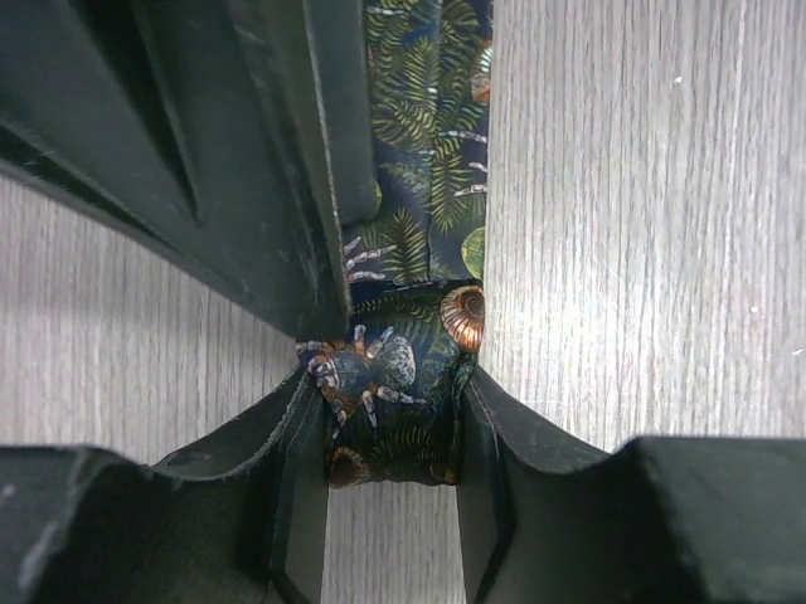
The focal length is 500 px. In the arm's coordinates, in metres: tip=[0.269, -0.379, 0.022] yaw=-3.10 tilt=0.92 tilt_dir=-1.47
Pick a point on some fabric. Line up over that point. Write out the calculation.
Fabric: pixel (393, 378)
Going straight down, the gripper lands at: (393, 365)
Gap right in the picture ≈ 0.003 m
Gap up in the picture ≈ 0.000 m
Picture right, in the arm's axes = (cos(yaw), sin(yaw)) = (cos(-3.10), sin(-3.10)) = (-0.999, -0.042)
Picture up, in the arm's axes = (-sin(yaw), cos(yaw)) = (0.042, -0.999)
Move = gap right * picture right + gap up * picture up = 0.003 * (-0.999, -0.042) + 0.000 * (0.042, -0.999) = (-0.003, 0.000) m
Target = tip + move = (0.269, -0.379) + (-0.003, 0.000) = (0.266, -0.379) m
Distance to move = sqrt((-0.003)^2 + 0.000^2) = 0.003 m
Lined up to begin with (within 0.02 m)? 0.003 < 0.02, so yes
